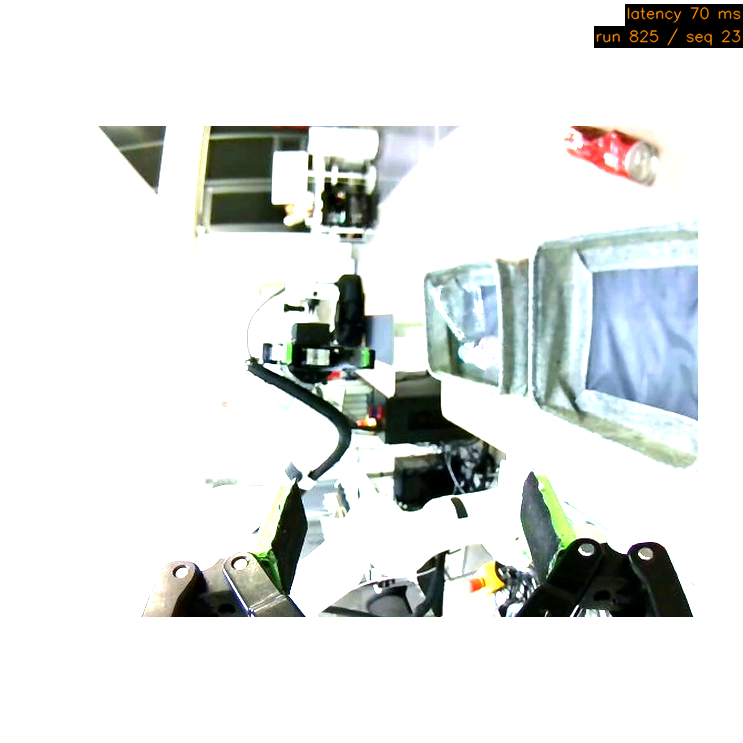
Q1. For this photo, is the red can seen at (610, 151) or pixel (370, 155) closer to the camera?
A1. The red can seen at (610, 151) is closer.

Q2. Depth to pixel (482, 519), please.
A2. Looks like 2.5ft.

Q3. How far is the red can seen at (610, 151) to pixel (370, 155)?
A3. It's about 13.5ft.

